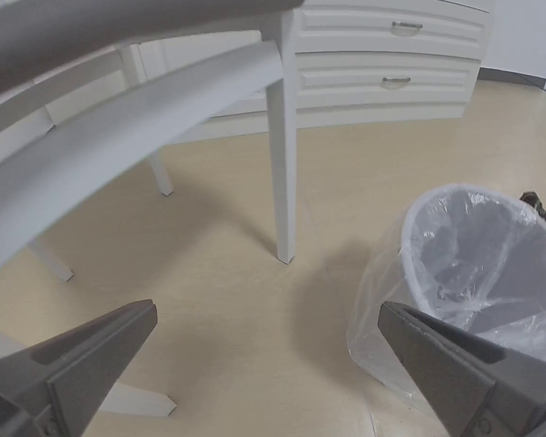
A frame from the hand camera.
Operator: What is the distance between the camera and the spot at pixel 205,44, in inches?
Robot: 21.9
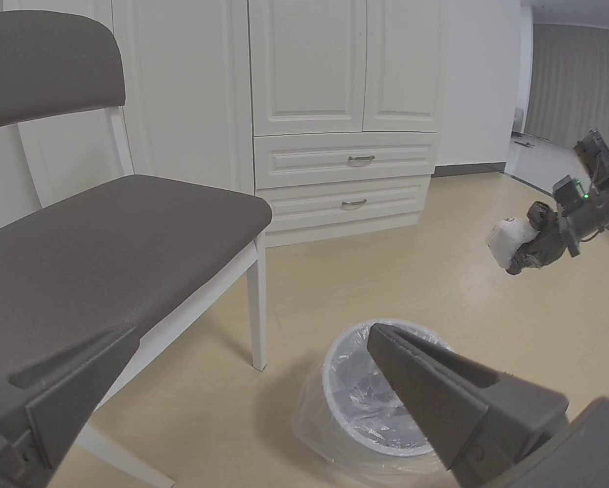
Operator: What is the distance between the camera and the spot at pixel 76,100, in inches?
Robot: 11.7
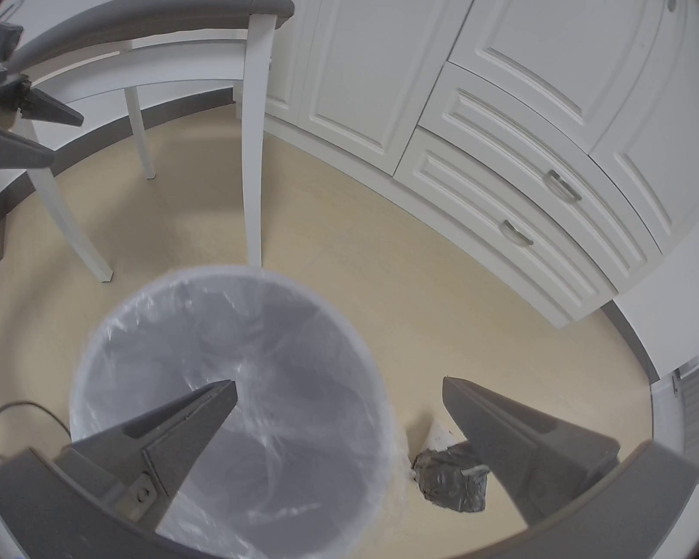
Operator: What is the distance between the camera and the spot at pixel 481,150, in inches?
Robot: 18.5
